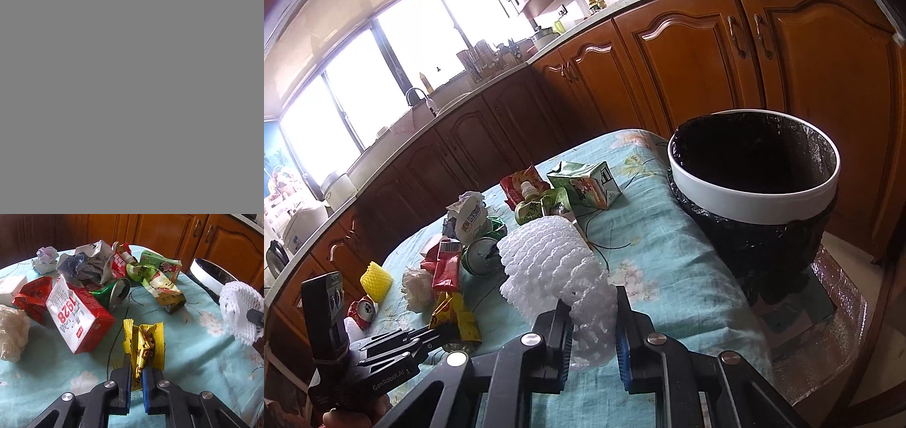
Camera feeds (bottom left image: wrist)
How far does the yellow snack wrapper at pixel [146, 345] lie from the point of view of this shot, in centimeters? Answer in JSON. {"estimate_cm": 11.0}
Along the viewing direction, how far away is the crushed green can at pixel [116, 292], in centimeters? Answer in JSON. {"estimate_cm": 17.3}
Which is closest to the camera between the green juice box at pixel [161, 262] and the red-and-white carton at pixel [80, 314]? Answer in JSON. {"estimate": "red-and-white carton"}
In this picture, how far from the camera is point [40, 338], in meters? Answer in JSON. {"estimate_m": 0.150}
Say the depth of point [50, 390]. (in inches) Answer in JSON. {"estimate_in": 4.4}
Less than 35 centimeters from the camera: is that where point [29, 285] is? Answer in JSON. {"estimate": true}
